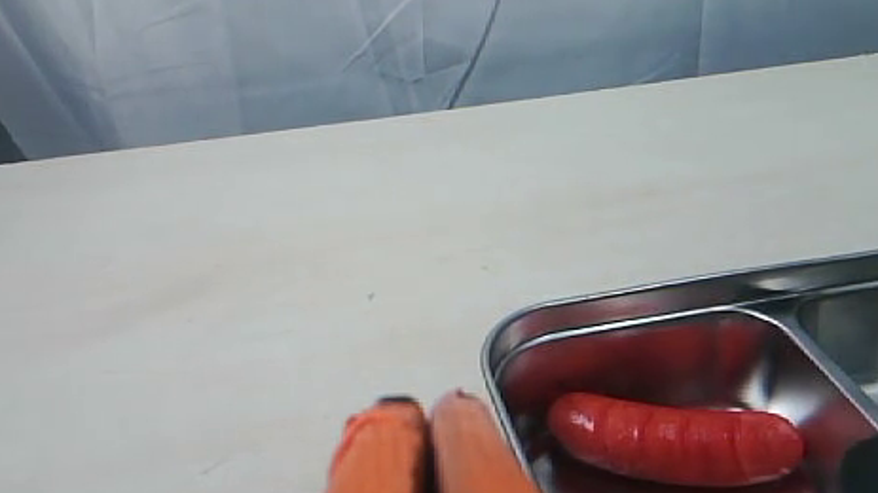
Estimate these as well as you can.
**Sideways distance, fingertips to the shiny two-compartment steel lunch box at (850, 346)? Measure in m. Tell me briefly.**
Close to 0.180 m right.

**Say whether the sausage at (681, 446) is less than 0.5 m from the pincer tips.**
yes

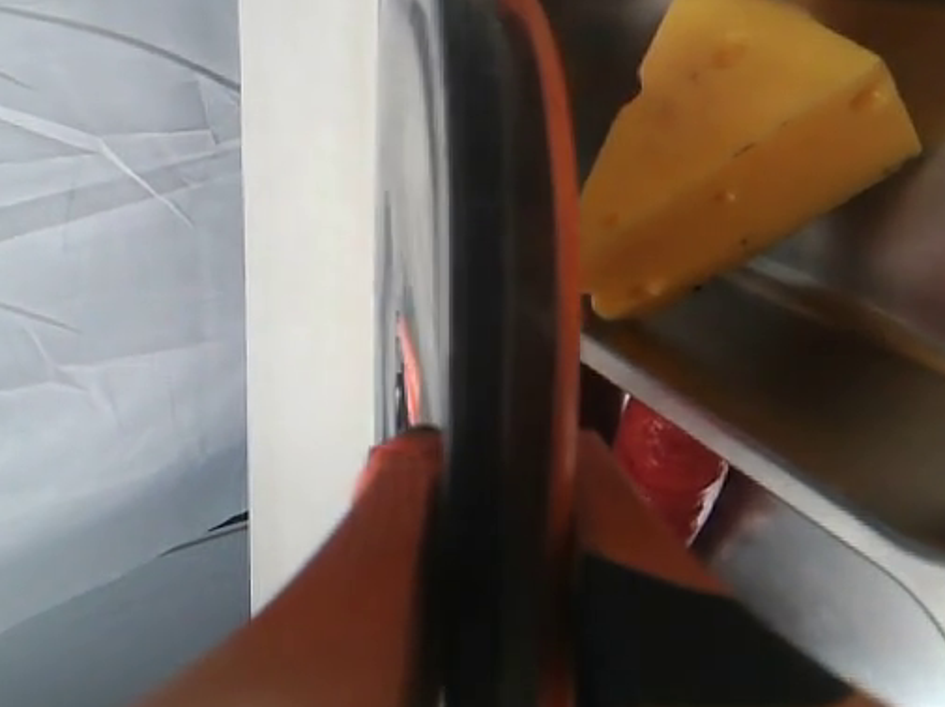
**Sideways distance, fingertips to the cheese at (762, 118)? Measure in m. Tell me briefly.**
Close to 0.046 m right.

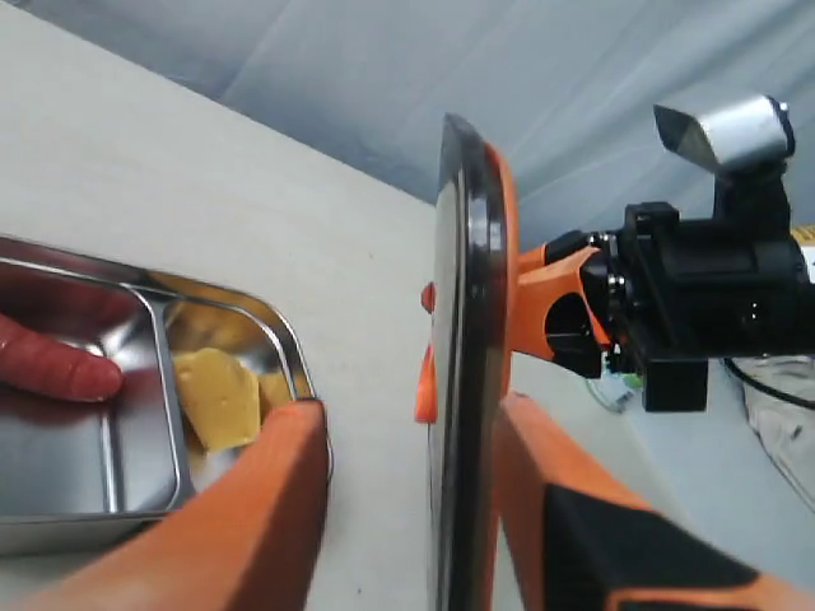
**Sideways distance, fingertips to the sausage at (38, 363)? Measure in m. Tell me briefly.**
Close to 0.187 m left.

